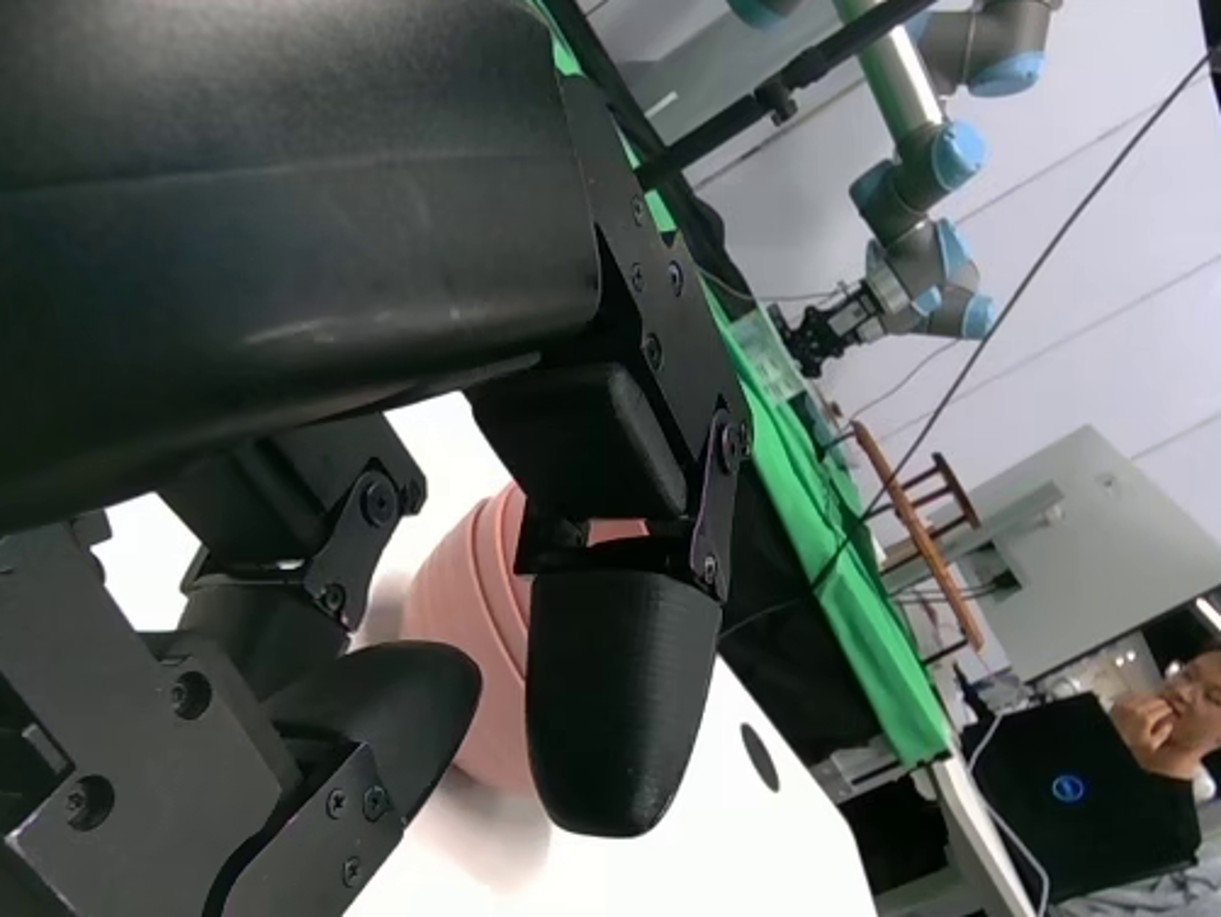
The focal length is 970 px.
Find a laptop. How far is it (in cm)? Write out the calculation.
Pixel: (1105, 823)
Endpoints: (1033, 709), (1142, 876)
Span in pixels = sqrt((1142 - 1033)^2 + (876 - 709)^2) = 199 px
Physical span ≈ 36.1 cm
Depth = focal length * physical span / span in pixels = 970 * 36.1 / 199 = 176.0 cm
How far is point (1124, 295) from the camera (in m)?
2.354
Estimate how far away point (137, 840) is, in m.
0.082
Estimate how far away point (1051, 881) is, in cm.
157.3
